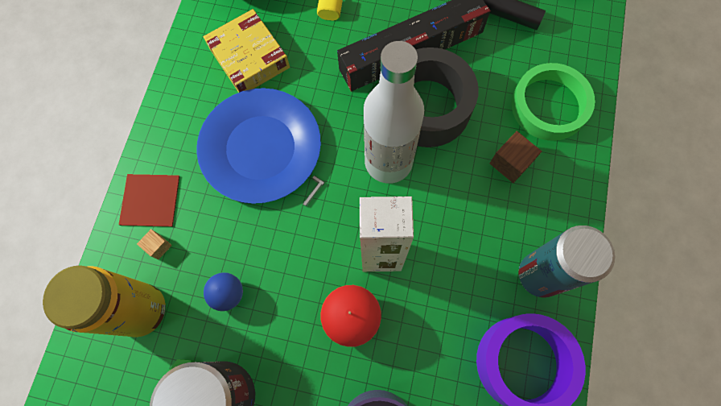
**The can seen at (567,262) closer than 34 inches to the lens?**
Yes.

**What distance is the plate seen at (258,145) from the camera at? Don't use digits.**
Twenty-five inches.

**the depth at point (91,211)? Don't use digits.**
Fifty-six inches.

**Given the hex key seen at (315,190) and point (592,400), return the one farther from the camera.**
Point (592,400).

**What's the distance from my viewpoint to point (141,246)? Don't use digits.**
Twenty-three inches.

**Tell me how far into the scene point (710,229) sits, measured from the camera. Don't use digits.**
Fifty-four inches.

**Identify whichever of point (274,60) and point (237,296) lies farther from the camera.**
Point (274,60).

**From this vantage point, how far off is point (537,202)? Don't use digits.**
Twenty-four inches.

